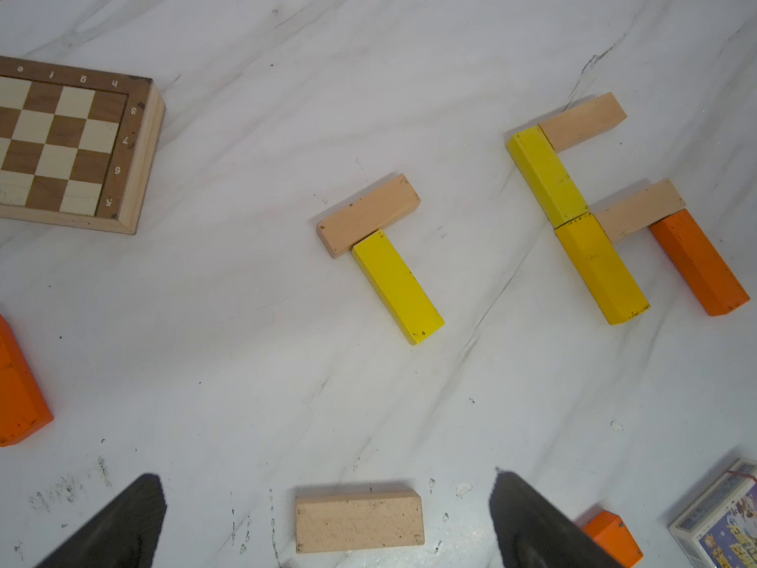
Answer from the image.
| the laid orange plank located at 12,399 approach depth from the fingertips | 123 mm. |
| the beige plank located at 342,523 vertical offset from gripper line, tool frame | 148 mm down. |
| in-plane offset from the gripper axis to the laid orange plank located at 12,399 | 222 mm left, 79 mm down. |
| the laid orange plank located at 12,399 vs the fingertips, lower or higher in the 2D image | Higher. |
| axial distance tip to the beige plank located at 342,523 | 84 mm. |
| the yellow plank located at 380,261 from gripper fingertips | 206 mm. |
